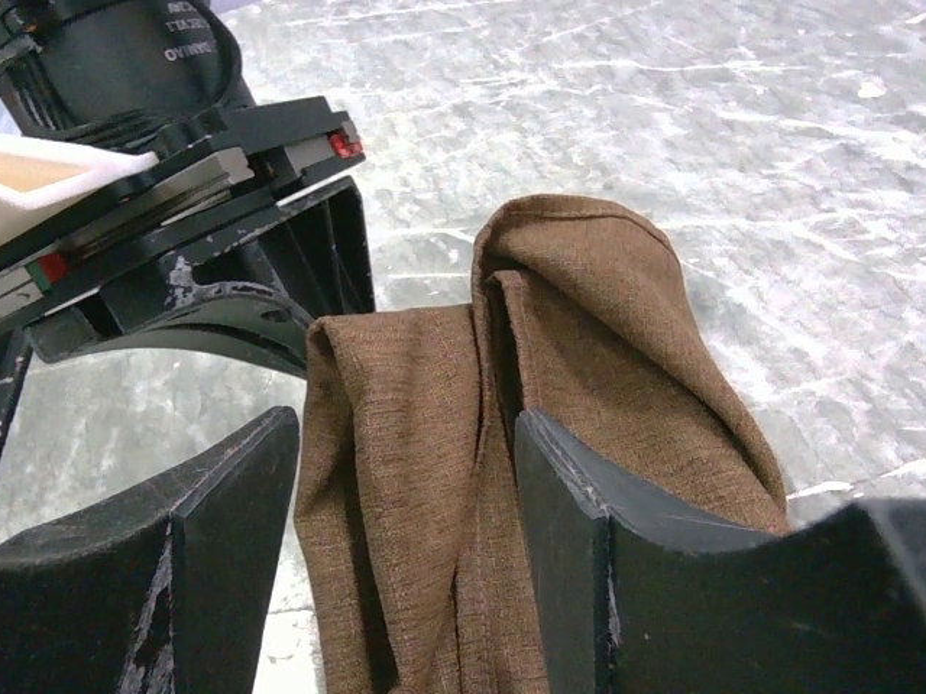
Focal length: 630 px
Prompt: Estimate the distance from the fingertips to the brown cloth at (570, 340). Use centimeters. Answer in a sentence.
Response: It's 7.3 centimeters.

